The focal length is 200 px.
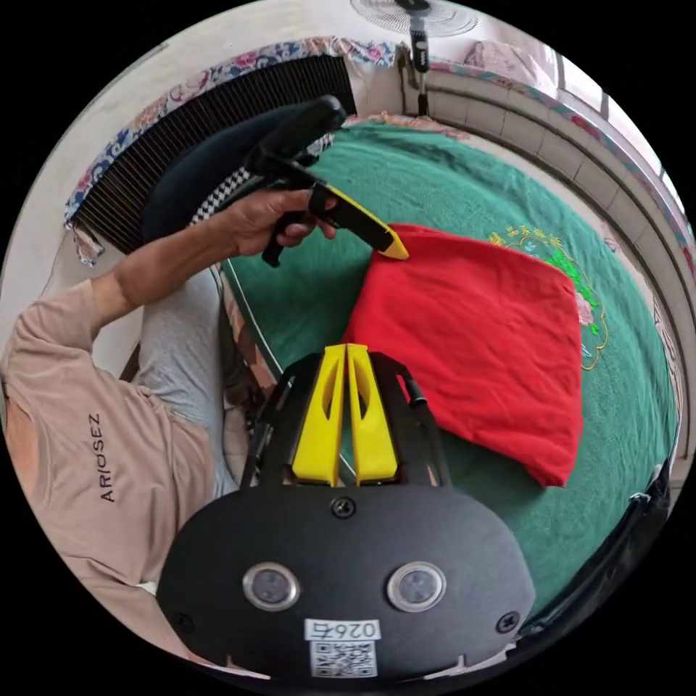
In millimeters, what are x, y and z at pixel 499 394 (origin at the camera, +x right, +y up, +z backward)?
(232, -63, -261)

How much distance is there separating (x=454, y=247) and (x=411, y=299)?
0.459 feet

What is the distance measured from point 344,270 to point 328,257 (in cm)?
6.0

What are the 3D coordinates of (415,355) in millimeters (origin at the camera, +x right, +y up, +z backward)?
(102, -3, -303)

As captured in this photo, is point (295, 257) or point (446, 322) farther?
point (295, 257)

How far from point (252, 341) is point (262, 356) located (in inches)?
2.21

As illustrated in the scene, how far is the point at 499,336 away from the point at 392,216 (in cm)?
40.2

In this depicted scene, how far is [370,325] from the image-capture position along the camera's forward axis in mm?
316

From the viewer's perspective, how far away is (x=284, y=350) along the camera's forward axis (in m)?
0.401

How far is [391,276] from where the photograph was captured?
338 mm

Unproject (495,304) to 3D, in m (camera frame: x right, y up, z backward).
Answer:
(0.253, 0.084, -0.293)

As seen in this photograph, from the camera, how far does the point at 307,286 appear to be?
1.426 ft

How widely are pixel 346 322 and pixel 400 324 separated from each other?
116 millimetres

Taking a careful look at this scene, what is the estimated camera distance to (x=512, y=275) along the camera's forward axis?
0.948 feet

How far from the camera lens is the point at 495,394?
262mm

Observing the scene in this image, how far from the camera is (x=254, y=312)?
0.445 m

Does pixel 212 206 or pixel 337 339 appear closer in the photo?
pixel 337 339

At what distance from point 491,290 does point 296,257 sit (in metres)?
0.438

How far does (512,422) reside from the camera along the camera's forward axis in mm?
242

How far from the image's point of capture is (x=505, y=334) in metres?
0.281

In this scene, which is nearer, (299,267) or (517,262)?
(517,262)
